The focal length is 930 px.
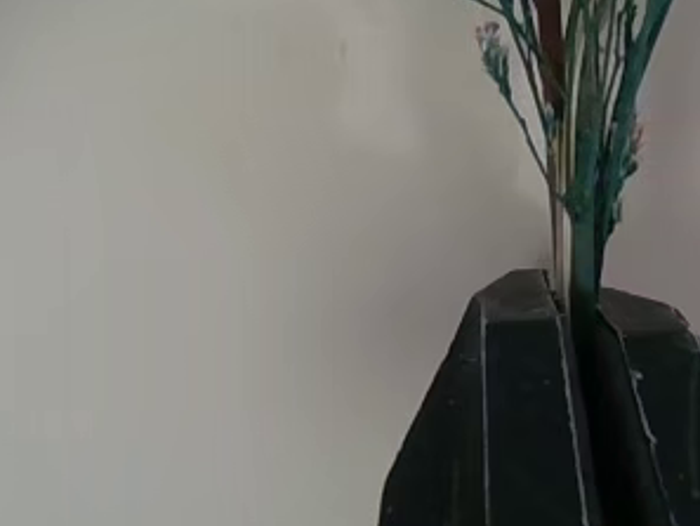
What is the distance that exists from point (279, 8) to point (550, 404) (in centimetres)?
7.3

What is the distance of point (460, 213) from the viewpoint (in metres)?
0.12

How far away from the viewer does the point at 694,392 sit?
0.232 ft

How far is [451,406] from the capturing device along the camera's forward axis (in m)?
0.07

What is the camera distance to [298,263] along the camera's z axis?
121 millimetres

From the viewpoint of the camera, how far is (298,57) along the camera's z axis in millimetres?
122

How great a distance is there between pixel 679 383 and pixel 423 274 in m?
0.05

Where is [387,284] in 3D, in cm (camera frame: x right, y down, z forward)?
(0.5, 0.3, 11.8)

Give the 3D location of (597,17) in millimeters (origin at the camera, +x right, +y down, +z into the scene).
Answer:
(25, -25, 90)

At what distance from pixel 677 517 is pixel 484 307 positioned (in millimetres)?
26

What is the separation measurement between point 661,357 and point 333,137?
59 millimetres

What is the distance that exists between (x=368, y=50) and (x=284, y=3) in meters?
0.01

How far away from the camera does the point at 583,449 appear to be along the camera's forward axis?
65mm

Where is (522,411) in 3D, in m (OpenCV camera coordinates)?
(0.013, 0.011, 0.068)

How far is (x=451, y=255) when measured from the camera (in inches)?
4.58

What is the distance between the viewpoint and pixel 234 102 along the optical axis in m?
0.12

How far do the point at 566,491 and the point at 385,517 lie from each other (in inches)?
0.49

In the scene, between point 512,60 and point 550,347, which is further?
point 512,60

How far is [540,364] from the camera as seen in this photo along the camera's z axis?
7.3cm
